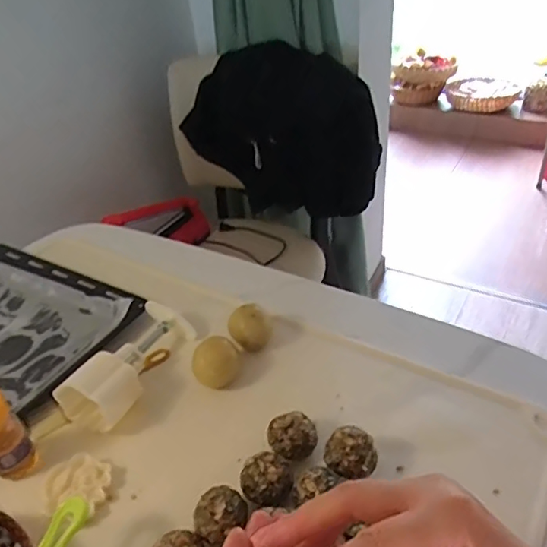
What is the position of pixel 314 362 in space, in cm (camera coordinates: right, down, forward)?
(4.2, 9.1, 53.4)

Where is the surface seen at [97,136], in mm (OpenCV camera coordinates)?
(-471, -367, 1403)

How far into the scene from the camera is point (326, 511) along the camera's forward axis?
0.859 ft

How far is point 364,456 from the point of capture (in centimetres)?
41.6

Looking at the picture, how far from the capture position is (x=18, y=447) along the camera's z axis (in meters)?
0.445

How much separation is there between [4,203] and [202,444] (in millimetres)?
1168

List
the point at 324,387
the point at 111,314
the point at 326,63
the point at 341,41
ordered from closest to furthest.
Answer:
the point at 324,387 < the point at 111,314 < the point at 326,63 < the point at 341,41

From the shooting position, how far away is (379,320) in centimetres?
56.7

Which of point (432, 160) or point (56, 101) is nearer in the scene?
point (56, 101)

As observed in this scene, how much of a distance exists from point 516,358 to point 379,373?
5.26 inches

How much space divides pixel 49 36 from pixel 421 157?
1.488 m

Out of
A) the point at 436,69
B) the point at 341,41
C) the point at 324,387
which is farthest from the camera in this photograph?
the point at 436,69

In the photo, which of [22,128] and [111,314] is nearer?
[111,314]

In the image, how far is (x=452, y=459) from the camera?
440mm

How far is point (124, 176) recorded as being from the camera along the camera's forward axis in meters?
1.430

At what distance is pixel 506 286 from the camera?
1656 mm

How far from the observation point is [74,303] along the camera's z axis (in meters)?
0.644

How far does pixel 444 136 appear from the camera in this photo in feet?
8.159

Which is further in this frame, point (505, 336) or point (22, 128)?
point (505, 336)

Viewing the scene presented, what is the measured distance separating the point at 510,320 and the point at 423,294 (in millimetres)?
268

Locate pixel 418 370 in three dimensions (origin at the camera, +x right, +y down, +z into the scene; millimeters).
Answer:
(142, 94, 510)

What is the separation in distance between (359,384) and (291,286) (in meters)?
0.165

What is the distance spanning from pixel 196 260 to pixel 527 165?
1729 mm
